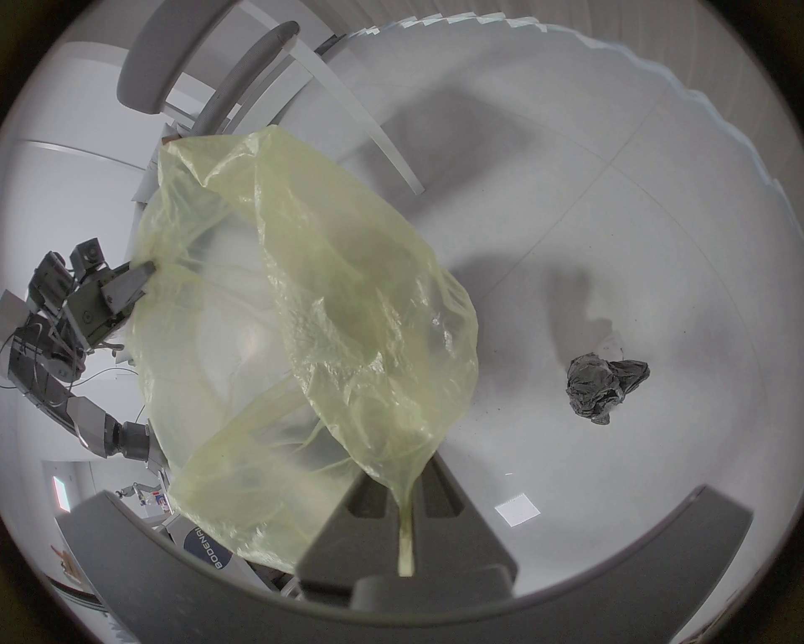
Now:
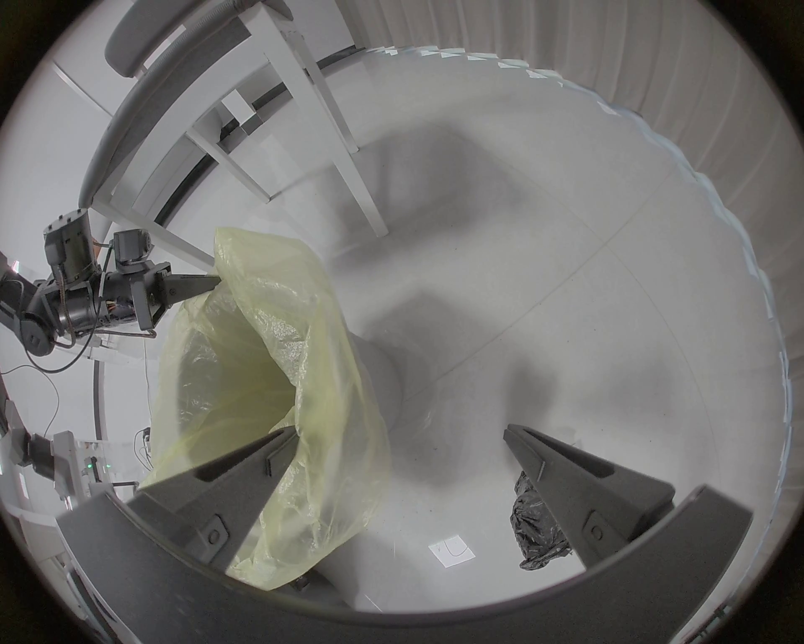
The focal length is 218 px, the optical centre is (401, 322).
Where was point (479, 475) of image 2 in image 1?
[534, 369]
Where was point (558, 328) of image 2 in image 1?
[580, 238]
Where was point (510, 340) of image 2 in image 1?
[540, 253]
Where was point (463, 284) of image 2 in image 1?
[494, 216]
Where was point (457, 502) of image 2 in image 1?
[520, 398]
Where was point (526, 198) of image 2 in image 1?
[533, 138]
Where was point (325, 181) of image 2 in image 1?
[357, 162]
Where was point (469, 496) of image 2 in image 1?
[529, 390]
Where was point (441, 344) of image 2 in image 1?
[486, 265]
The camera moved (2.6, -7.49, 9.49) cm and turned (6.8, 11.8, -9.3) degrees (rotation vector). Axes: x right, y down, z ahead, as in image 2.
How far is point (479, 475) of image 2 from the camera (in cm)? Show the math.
Match in image 1: (534, 369)
Lens distortion: too large to triangulate
Estimated depth: about 28.3 cm
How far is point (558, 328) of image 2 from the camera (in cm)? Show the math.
Match in image 1: (580, 238)
Lens distortion: too large to triangulate
Estimated depth: about 30.4 cm
